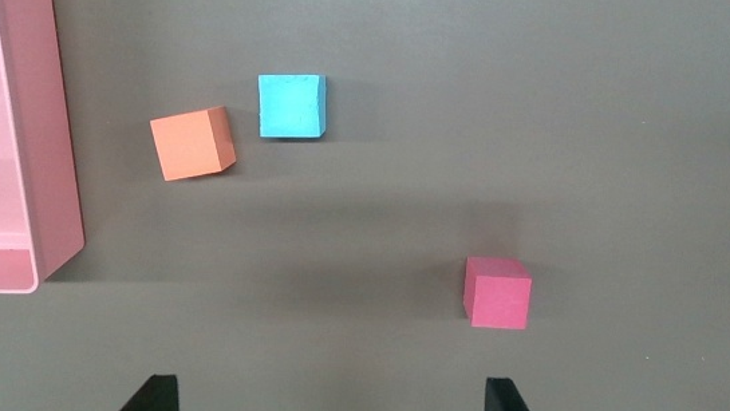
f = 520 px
After a 180-degree roll of the camera about its lens axis, is the small sky-blue matte cube near [292, 101] pictured to the right or left of the pink cube near [498, 284]? right
If the wrist camera were aimed at the small sky-blue matte cube near [292, 101], which way should it pan to aim at the pink cube near [498, 284], left or right? right
Using top-left origin pixel coordinates, which of the pink cube near [498, 284] or the small sky-blue matte cube near [292, 101] has the minimum vertical coordinate? the small sky-blue matte cube
